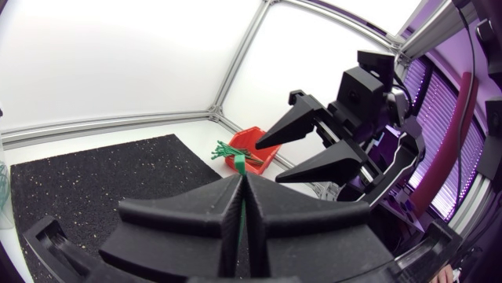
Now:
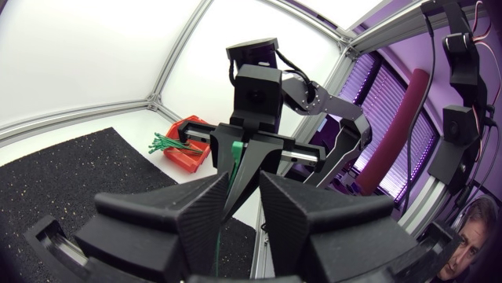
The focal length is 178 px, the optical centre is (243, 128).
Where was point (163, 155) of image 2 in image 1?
[224, 163]
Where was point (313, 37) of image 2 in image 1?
[366, 46]
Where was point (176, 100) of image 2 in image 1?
[238, 111]
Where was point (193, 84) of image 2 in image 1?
[254, 96]
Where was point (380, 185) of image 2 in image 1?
[433, 203]
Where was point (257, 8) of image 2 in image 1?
[310, 20]
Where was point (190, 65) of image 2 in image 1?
[250, 78]
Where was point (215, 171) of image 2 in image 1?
hidden
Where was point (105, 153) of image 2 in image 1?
[166, 157]
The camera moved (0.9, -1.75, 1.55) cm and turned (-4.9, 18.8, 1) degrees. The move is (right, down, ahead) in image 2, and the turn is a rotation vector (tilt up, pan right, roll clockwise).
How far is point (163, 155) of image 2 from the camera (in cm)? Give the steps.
In image 1: (224, 163)
Lens distortion: too large to triangulate
Depth by eye ≈ 58.1 cm
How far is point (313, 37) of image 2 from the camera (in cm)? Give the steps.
In image 1: (366, 46)
Lens distortion: too large to triangulate
Depth by eye ≈ 70.3 cm
